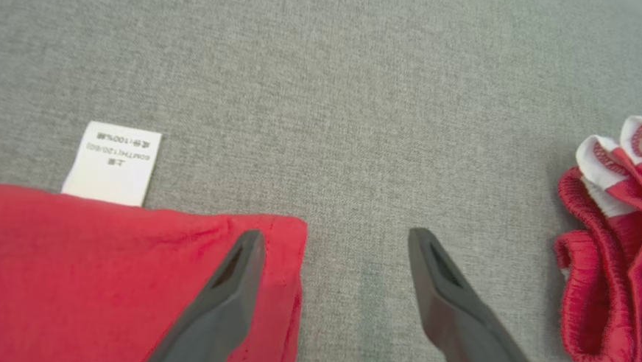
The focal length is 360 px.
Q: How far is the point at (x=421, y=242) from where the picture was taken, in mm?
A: It's roughly 98 millimeters from the lens.
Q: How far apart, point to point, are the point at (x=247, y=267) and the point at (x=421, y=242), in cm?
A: Around 4.7 centimeters, point to point.
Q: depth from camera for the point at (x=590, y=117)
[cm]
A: About 21.6 centimeters from the camera.
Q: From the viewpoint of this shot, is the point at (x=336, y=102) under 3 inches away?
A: No.
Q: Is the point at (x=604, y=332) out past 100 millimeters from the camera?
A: Yes.
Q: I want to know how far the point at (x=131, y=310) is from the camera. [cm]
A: Its depth is about 11.8 centimeters.
